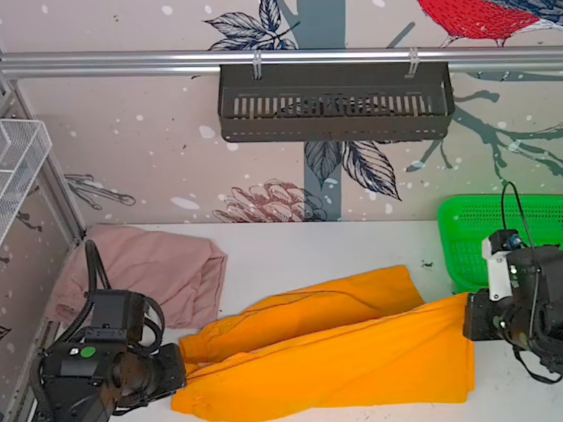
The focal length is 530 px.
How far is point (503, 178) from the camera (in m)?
1.183
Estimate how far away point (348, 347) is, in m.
0.810
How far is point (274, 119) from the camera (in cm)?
106.2
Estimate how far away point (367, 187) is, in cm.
120.3
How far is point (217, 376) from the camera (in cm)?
80.9
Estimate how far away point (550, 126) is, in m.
1.079
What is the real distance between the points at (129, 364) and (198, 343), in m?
0.401
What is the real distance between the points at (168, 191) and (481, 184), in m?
0.714
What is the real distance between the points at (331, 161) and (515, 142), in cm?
38.9
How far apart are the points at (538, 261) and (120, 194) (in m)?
0.937
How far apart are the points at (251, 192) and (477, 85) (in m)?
0.522
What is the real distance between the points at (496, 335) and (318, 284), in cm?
49.6
